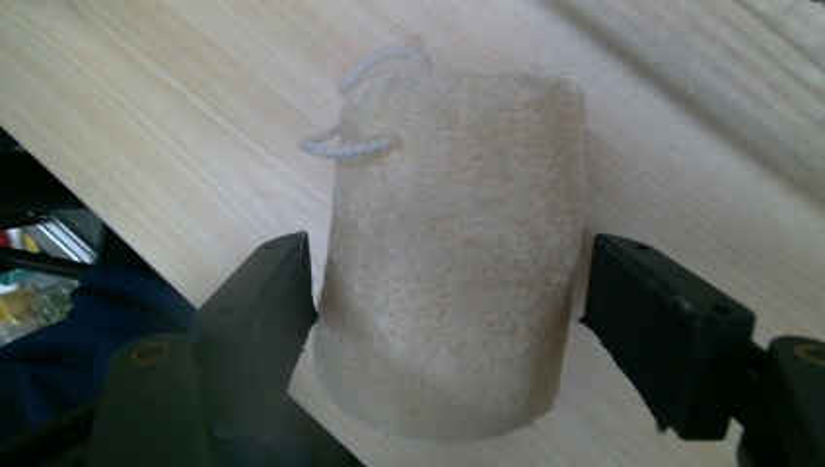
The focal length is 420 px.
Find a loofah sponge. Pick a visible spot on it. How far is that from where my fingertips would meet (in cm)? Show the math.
Where the fingertips would meet: at (445, 257), depth ≈ 11.2 cm
Loofah sponge: at (452, 263), depth ≈ 6.8 cm
Ahead = object depth - fingertip depth = 6.8 - 11.2 = -4.4 cm
Right of the fingertips ≈ -0.2 cm
Down from the fingertips ≈ -0.2 cm
Distance = √(ahead² + right² + down²) = √((-4.4)² + (-0.2)² + (-0.2)²) = 4.4 cm
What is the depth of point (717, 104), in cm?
11.3
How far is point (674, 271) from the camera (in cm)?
7.6
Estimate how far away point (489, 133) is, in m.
0.065
